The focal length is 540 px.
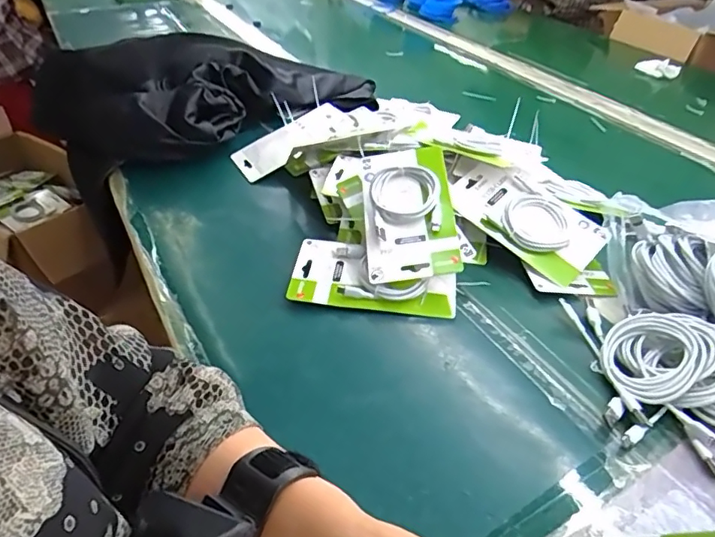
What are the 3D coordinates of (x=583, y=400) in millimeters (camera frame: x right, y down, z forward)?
(203, 118, 474)

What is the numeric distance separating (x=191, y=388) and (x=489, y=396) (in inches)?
10.73

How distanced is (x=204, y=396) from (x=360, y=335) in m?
0.23

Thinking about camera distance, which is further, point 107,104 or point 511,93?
point 511,93

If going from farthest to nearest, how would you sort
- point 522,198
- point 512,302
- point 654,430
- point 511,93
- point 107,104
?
point 511,93 > point 107,104 > point 522,198 > point 512,302 > point 654,430

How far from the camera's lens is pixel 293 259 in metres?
0.64

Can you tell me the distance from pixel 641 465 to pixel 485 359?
158 millimetres

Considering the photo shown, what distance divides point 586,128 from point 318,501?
3.121 ft

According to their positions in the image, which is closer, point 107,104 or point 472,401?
point 472,401

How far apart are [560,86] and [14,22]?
1.83 metres

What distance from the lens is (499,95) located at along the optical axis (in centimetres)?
124.3

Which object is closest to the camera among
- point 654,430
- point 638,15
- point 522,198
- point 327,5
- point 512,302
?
point 654,430

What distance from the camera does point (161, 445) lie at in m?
0.32

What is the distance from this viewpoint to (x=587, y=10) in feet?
5.44

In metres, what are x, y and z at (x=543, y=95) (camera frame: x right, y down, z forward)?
(0.387, -0.358, 1.105)

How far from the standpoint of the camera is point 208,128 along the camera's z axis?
32.38 inches

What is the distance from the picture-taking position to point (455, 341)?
53.9cm

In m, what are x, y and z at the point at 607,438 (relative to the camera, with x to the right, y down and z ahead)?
(0.210, 0.142, 0.444)

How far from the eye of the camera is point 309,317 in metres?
0.57

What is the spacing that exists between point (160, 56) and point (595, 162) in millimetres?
806

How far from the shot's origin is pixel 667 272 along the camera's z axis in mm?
537

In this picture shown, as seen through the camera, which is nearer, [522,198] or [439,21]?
[522,198]

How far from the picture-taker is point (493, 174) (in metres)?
0.67
